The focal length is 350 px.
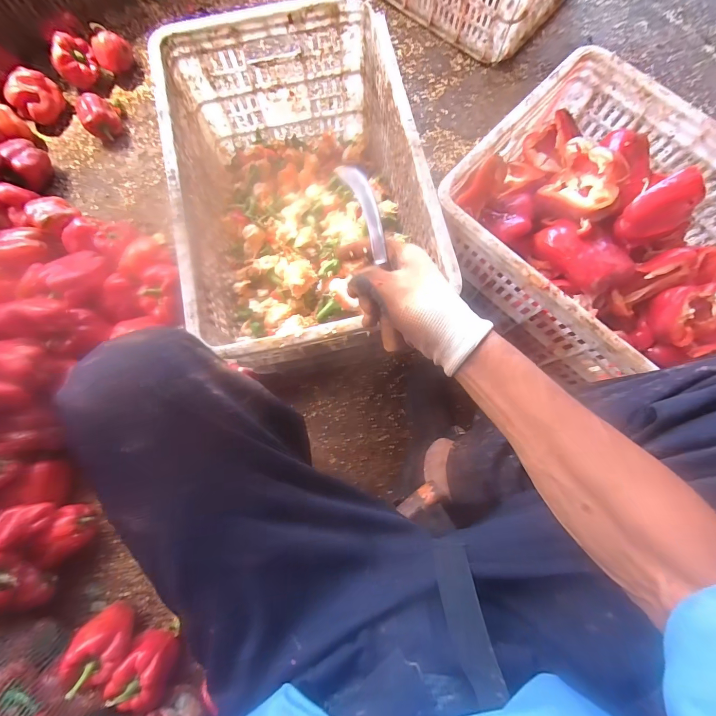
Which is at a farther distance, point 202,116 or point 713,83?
point 713,83

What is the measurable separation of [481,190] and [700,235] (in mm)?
396

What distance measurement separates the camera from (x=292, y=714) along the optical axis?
0.279m

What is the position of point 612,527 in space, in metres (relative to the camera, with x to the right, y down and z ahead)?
(0.190, 0.126, 0.258)

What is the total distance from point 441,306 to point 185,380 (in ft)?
0.708

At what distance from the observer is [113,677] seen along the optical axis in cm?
58.3

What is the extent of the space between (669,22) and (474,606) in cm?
127.5

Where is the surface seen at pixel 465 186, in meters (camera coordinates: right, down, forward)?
(0.150, -0.239, 0.480)

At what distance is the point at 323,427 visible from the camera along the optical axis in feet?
2.284

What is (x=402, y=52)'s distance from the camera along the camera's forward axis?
2.769ft

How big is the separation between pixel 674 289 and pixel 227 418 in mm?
610

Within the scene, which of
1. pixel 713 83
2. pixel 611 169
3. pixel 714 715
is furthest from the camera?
pixel 713 83

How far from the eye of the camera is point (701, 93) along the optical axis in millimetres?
769

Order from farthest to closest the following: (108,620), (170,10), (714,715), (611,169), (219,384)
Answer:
(170,10)
(108,620)
(611,169)
(219,384)
(714,715)

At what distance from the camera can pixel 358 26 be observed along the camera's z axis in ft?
1.849

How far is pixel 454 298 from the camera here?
0.297 meters

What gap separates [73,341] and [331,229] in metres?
0.578

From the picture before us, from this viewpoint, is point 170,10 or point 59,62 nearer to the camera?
point 59,62

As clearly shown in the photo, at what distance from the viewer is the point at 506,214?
51.9cm

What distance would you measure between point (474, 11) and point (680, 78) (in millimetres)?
492

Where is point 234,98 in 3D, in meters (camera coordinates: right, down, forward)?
(-0.231, -0.483, 0.643)

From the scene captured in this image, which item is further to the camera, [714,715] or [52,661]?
[52,661]

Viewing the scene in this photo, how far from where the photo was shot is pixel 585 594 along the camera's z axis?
1.112 feet
